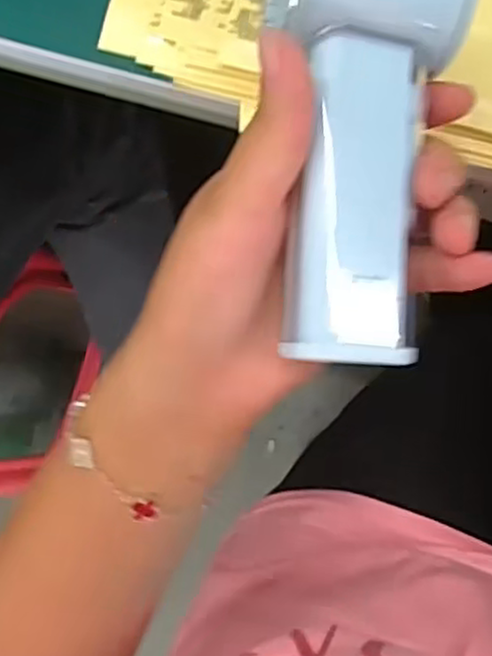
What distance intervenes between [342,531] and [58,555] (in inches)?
8.00

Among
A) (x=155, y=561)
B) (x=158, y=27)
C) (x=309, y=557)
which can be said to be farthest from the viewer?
(x=309, y=557)

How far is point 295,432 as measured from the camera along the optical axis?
1.953 feet

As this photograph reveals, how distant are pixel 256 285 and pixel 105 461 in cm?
8.0

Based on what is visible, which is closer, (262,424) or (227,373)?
(227,373)

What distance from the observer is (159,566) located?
0.27 metres

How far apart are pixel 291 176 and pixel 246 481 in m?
0.43

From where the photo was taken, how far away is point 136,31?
0.32 meters

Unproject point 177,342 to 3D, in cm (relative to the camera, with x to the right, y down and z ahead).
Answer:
(-2.1, 0.4, 22.5)

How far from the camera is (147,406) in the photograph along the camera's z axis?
0.779 ft

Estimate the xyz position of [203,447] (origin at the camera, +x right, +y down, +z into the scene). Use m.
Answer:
(-0.014, 0.040, 0.246)

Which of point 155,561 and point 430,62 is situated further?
point 155,561

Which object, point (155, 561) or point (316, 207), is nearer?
point (316, 207)

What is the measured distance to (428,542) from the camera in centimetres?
40.9

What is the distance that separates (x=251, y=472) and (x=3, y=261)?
0.855 feet

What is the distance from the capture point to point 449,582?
1.217 ft

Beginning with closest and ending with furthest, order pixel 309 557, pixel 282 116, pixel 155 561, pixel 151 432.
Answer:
pixel 282 116 → pixel 151 432 → pixel 155 561 → pixel 309 557

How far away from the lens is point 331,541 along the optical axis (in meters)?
0.42

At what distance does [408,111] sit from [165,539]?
17.0cm

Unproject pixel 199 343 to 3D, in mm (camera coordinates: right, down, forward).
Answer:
(-14, 5, 225)

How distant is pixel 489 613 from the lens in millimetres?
358

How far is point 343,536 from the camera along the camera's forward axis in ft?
1.38

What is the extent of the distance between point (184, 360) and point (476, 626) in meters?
0.22
